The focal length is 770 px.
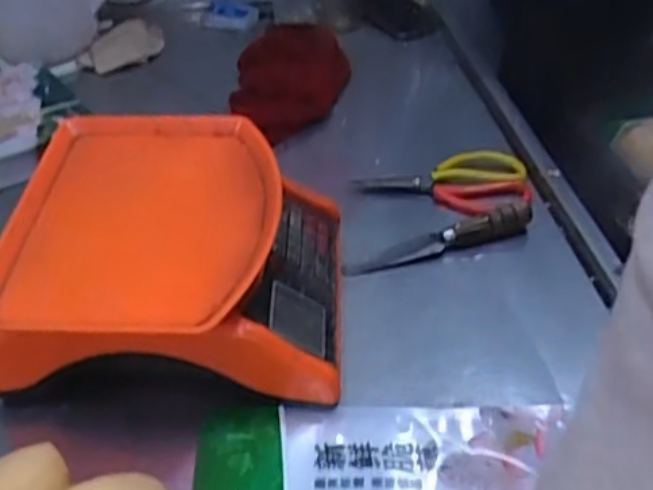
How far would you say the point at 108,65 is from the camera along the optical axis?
1031 mm

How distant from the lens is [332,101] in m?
0.997

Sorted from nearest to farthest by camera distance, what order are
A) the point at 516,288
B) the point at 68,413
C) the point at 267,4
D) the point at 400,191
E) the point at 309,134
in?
the point at 68,413 < the point at 516,288 < the point at 400,191 < the point at 309,134 < the point at 267,4

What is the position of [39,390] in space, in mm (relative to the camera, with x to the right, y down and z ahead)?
(-240, 122, 627)

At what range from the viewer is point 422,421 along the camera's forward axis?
606mm

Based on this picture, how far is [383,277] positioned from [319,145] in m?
0.323

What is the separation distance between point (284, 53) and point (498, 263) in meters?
0.372

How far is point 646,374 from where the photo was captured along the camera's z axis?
21.9 cm

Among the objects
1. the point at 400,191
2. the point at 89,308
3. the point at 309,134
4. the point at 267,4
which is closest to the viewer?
the point at 89,308

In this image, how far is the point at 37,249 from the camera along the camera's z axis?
0.610 meters

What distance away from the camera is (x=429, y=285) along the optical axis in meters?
0.746

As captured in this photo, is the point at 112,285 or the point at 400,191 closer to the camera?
the point at 112,285

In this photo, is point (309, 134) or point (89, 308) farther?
point (309, 134)

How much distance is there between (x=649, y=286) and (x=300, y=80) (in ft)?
2.417

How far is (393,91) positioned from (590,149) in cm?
26.4

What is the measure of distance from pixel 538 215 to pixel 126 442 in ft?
1.490

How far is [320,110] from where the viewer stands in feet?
3.184

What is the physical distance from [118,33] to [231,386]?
0.648 m

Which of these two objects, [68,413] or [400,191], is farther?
[400,191]

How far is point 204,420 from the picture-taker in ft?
2.017

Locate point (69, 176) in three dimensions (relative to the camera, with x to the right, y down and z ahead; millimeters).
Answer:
(-228, -61, 666)

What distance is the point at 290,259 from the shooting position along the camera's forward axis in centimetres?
67.5

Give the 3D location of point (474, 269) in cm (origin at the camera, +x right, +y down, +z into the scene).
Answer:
(14.3, 2.4, 76.3)
